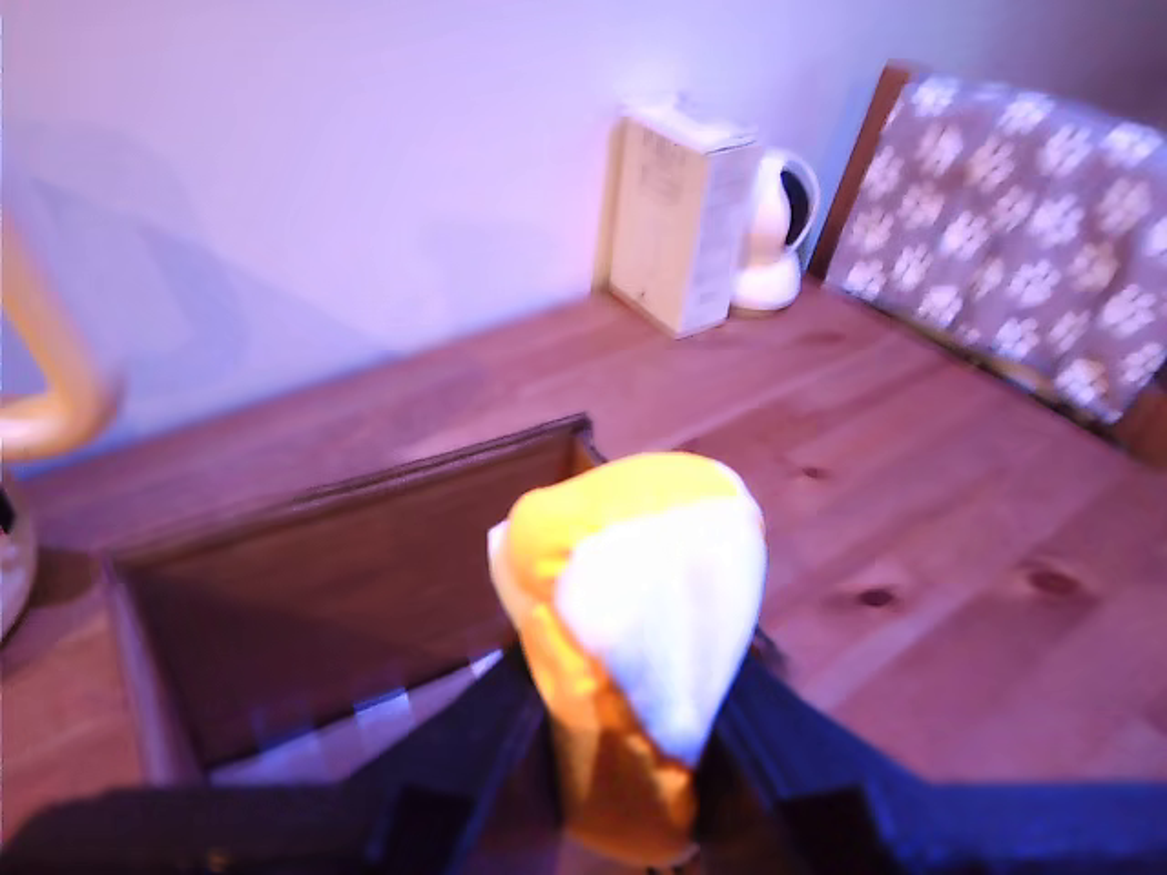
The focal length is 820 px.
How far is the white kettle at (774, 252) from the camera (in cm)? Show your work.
Physical size ~ 12.3 cm
Endpoints: (764, 311), (793, 156)
Size in pixels = sqrt((793 - 764)**2 + (311 - 156)**2) = 158 px
Distance = focal length * physical size / size in pixels = 820 * 12.3 / 158 = 63.8 cm
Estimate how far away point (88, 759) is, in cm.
35.3
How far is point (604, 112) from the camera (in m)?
0.57
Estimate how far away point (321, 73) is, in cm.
44.6
